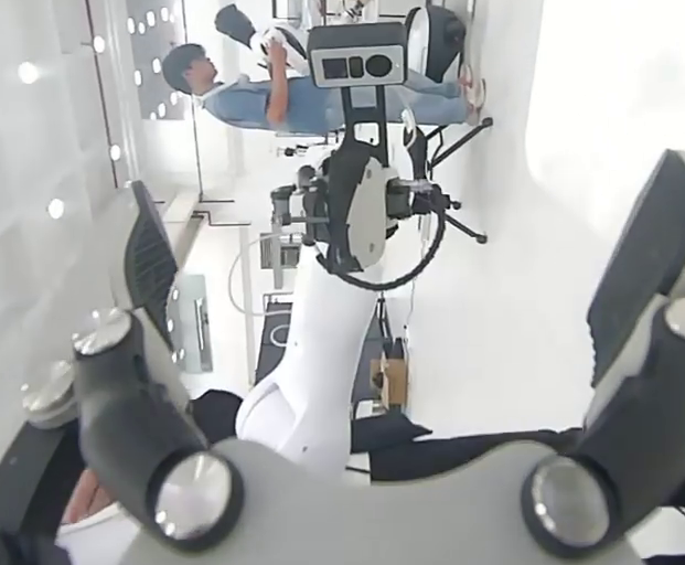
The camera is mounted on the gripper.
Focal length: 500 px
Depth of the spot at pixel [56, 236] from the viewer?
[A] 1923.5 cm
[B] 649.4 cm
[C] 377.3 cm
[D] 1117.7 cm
[B] 649.4 cm
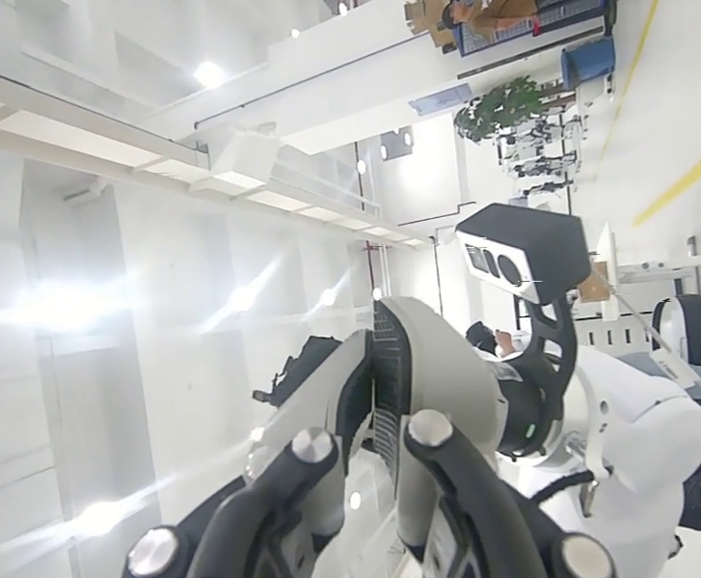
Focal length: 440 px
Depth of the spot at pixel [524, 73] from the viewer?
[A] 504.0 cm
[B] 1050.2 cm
[A] 504.0 cm
